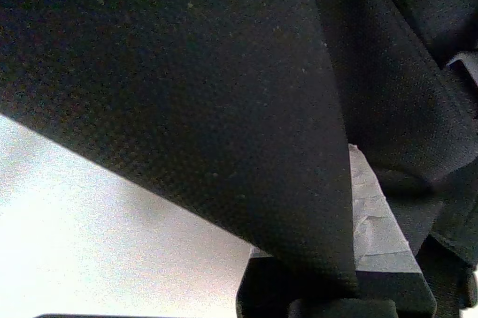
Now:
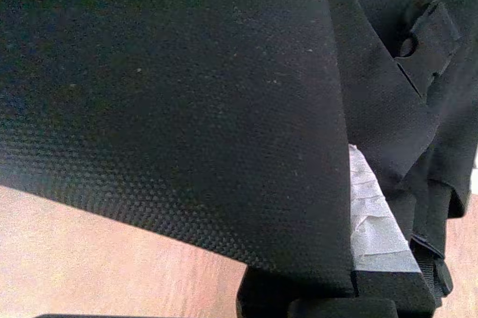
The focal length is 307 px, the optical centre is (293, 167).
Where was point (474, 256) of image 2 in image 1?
out of view
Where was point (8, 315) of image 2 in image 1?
out of view
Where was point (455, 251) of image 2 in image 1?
out of view
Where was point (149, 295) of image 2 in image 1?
out of view
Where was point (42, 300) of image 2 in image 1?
out of view
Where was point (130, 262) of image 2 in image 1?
out of view
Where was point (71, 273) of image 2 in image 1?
out of view
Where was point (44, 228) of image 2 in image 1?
out of view
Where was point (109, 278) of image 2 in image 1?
out of view
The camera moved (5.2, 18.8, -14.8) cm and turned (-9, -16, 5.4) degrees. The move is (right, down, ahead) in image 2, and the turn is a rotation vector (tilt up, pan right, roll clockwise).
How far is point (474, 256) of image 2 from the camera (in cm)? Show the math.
Same point in image 1: out of view, so can't triangulate
Estimated depth: about 54.7 cm
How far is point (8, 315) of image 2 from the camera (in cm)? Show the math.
Same point in image 1: out of view, so can't triangulate
Estimated depth: about 34.0 cm
